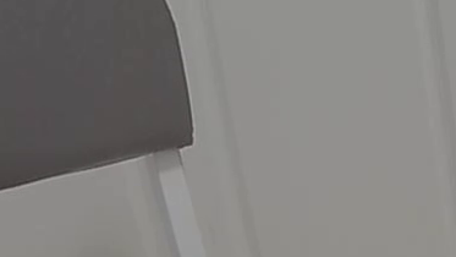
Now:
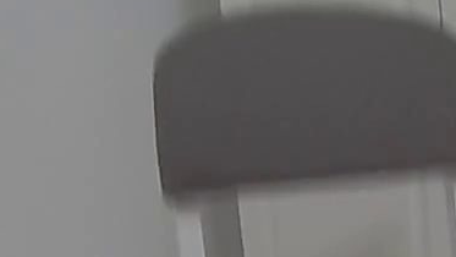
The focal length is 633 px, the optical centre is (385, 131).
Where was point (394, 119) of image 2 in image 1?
[51, 87]
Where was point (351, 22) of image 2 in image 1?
out of view
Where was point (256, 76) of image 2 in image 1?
out of view
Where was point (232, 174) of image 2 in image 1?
out of view
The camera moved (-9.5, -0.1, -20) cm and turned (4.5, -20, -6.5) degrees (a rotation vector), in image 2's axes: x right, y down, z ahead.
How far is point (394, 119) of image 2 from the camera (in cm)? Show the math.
Match in image 1: (51, 87)
Lens distortion: too large to triangulate
Estimated depth ≈ 73.0 cm
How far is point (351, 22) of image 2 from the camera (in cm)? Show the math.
Match in image 1: out of view, so can't triangulate
Estimated depth ≈ 72.2 cm
